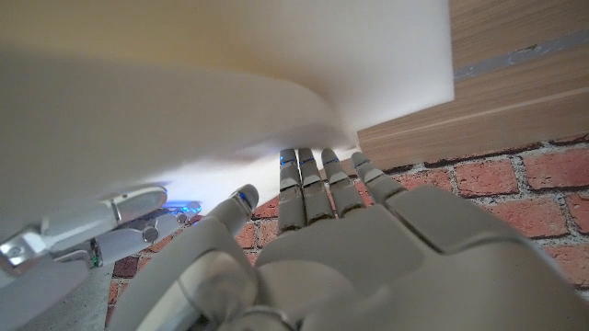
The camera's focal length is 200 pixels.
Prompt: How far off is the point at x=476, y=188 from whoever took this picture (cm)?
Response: 38.1 cm.

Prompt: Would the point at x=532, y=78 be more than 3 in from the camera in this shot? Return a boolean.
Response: True

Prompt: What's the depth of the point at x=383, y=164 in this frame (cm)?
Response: 41.3 cm.

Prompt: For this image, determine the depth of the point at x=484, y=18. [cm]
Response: 14.0 cm.

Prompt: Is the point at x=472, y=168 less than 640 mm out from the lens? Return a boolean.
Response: True

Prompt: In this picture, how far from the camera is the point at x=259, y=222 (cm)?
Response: 54.5 cm.

